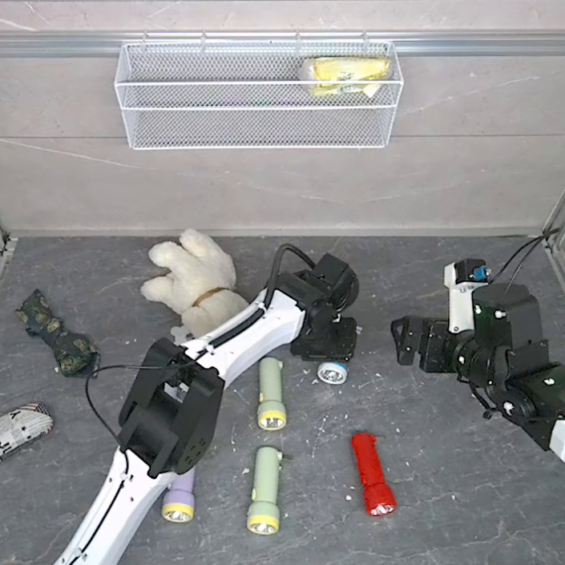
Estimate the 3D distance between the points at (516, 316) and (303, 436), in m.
0.447
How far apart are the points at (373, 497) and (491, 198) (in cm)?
67.9
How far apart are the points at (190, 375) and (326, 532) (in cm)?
37.5
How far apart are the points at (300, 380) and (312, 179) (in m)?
0.403
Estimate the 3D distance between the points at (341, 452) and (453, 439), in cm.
18.3
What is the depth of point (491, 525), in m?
0.859
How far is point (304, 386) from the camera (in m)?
1.008
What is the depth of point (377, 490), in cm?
85.9
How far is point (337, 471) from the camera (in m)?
0.908
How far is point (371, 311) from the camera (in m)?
1.107
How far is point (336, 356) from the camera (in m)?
0.909
